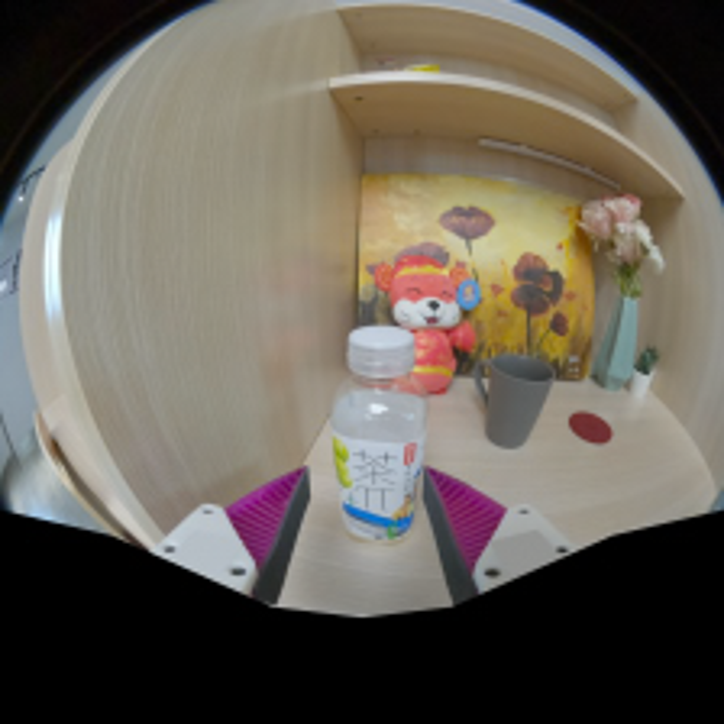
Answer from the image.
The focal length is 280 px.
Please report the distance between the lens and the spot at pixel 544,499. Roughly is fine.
23 centimeters
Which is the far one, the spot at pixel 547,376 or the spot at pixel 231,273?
the spot at pixel 547,376
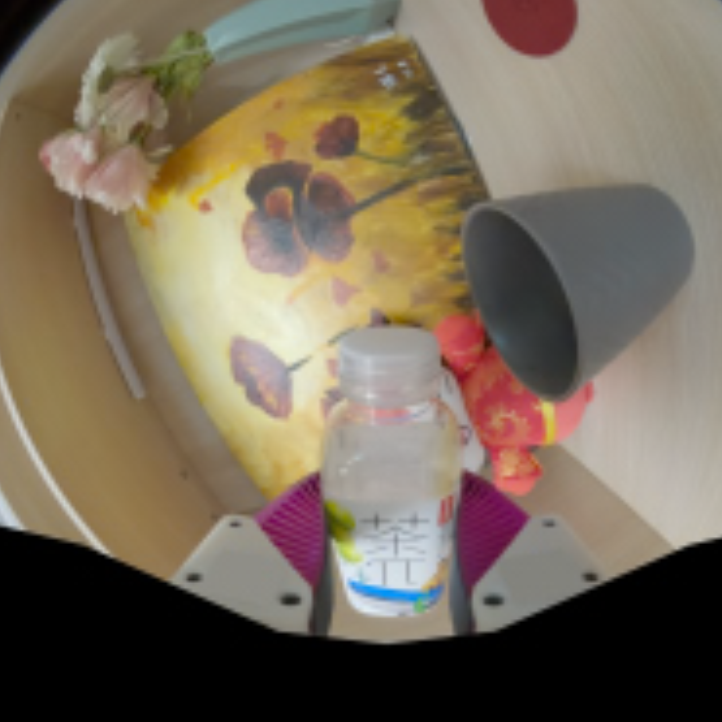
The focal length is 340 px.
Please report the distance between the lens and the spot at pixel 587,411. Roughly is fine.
28 centimeters
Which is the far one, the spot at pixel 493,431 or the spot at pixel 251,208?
the spot at pixel 251,208
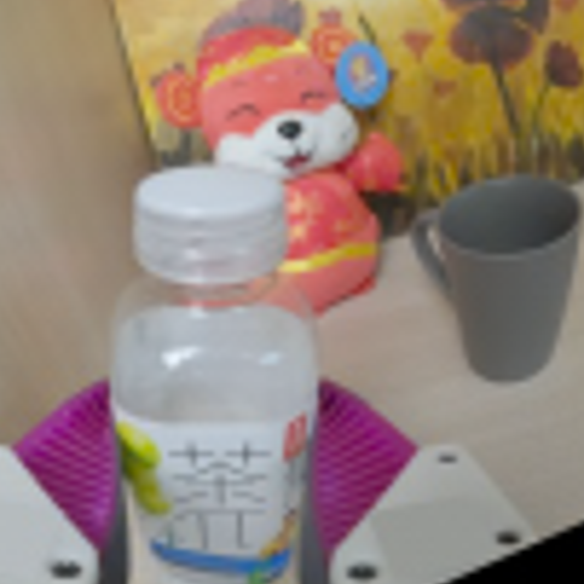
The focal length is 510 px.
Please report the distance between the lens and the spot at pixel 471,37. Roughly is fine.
40 centimeters
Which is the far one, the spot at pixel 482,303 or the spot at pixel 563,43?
the spot at pixel 563,43
